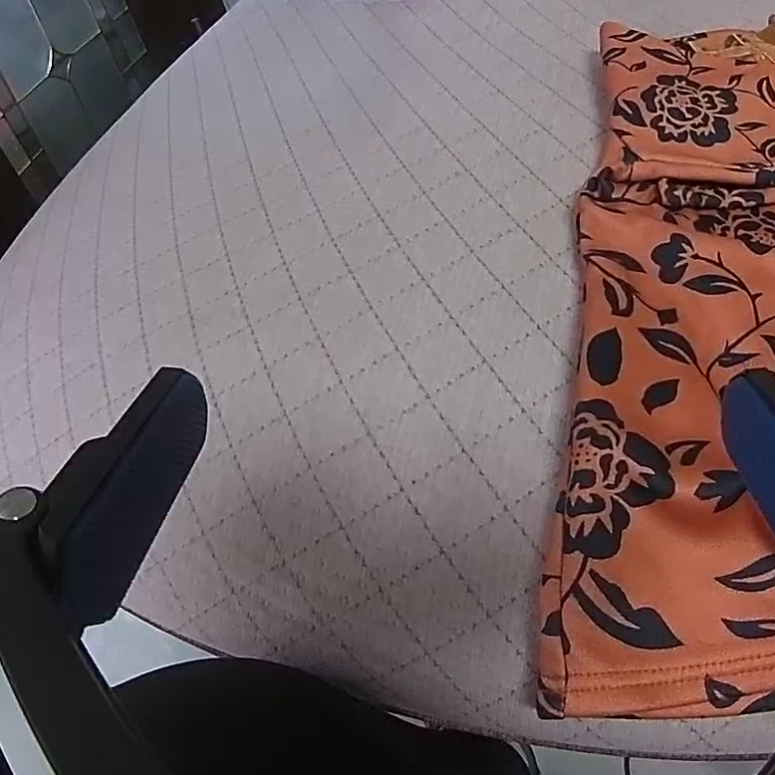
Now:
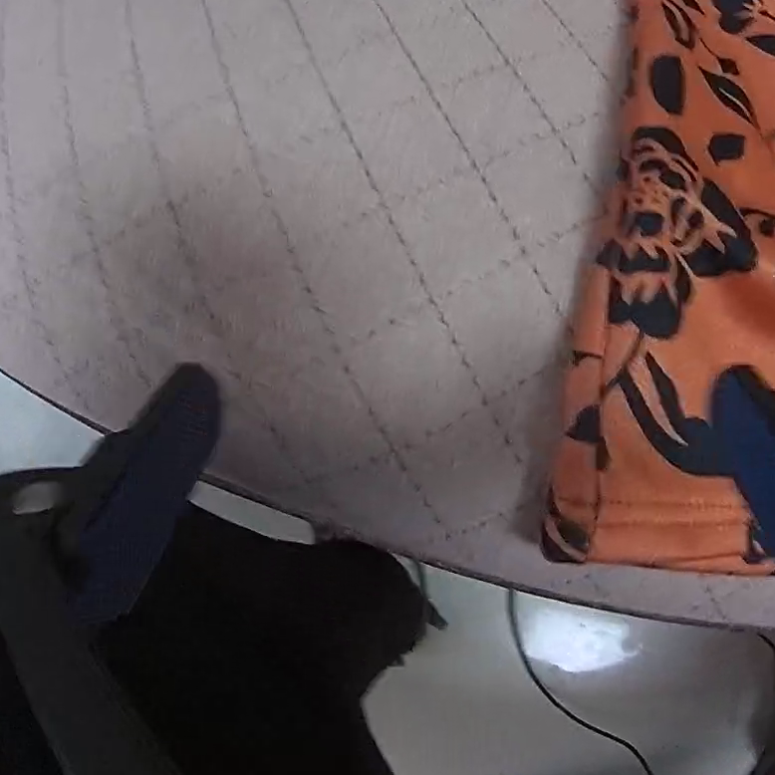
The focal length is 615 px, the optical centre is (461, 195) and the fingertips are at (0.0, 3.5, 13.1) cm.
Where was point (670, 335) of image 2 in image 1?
[611, 554]
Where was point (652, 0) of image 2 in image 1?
[596, 279]
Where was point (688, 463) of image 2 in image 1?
[640, 641]
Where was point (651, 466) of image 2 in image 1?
[606, 647]
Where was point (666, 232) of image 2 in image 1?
[600, 481]
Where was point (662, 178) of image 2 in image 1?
[592, 442]
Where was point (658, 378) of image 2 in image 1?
[604, 585]
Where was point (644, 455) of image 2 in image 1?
[598, 640]
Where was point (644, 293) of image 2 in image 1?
[584, 529]
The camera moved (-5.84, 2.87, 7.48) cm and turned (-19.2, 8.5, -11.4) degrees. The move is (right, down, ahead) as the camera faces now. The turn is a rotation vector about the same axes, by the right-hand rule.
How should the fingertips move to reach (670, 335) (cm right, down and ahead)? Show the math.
In image 1: (611, 554)
Lens distortion: noticeable, but triangulation still works here
With the camera's turn undone = (611, 554) rotated by (19.2, -8.5, 11.4) degrees = (460, 323)
Disparity in x = 460 - 670 = -210 px
Pixels from centre = 460 - 461 = -1 px
Depth = (focal length × move right - pixels from centre × move ahead) / disparity = (615 × (-5.84) - (-1) × 7.48) / (-210) = (-3591.6 - (-7.48)) / (-210) = -3584.12 / (-210) = 17.1 cm
Right of the camera ≈ 6.2 cm
Down from the camera ≈ 4.1 cm
Offset = (right, down, depth) - fingertips = (6.2, 4.1, 17.1) - (0.0, 3.5, 13.1) = (6.2, 0.6, 4.0) cm
Would closing now pinch that exact spot? no
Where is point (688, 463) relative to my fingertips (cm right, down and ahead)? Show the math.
In image 1: (640, 641)
Lens distortion: noticeable, but triangulation still works here
With the camera's turn undone = (640, 641) rotated by (19.2, -8.5, 11.4) degrees = (468, 388)
Disparity in x = 468 - 688 = -220 px
Pixels from centre = 468 - 461 = 7 px
Depth = (focal length × move right - pixels from centre × move ahead) / disparity = (615 × (-5.84) - 7 × 7.48) / (-220) = (-3591.6 - 52.36) / (-220) = -3643.96 / (-220) = 16.6 cm
Right of the camera ≈ 6.9 cm
Down from the camera ≈ 8.2 cm
Offset = (right, down, depth) - fingertips = (6.9, 8.2, 16.6) - (0.0, 3.5, 13.1) = (6.9, 4.7, 3.5) cm
Would closing now pinch that exact spot? no
